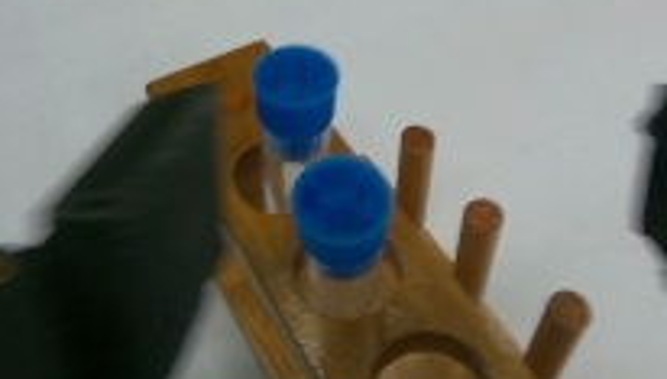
Depth check: is the wooden rack at <445, 370> in front of the surface at <101, 293> from the camera's point of view? (Y/N) N.
The wooden rack at <445, 370> from the surface at <623, 121>, distance? They're about 18.3 cm apart.
Kindly provide the distance between the surface at <101, 293> and the surface at <477, 79>. The distance is about 25.3 cm.
Say which is more distant from the camera: the surface at <21, 79> or the surface at <377, 264>. The surface at <21, 79>.
Is it the surface at <477, 79> or the surface at <361, 338> that's closer to the camera? The nearer one is the surface at <361, 338>.
Compute the depth of the surface at <312, 89> in camera coordinates. 13.4 cm.
What depth does the camera see the surface at <623, 121> at? 28.2 cm, roughly.
